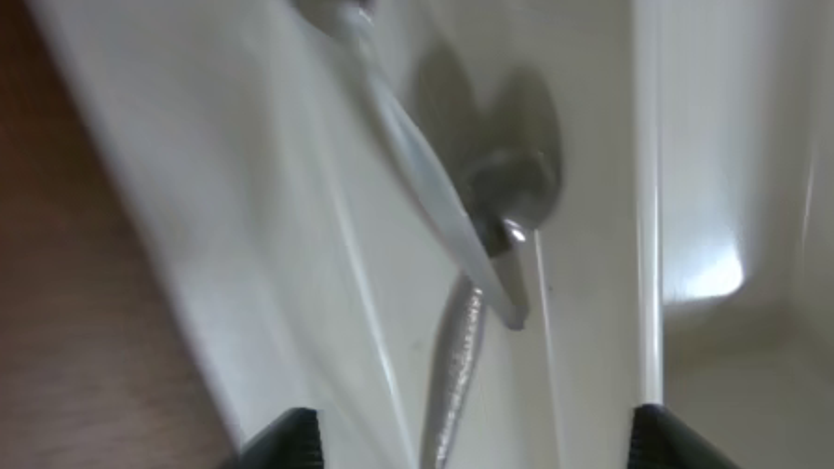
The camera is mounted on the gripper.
### Find the offset of the metal spoon located at x=512, y=183 from the fingertip point, expressed in the gripper frame. Answer in a sentence.
The displacement from the fingertips to the metal spoon located at x=512, y=183 in the end-effector frame is 0.009 metres to the right, 0.013 metres up and 0.075 metres forward.

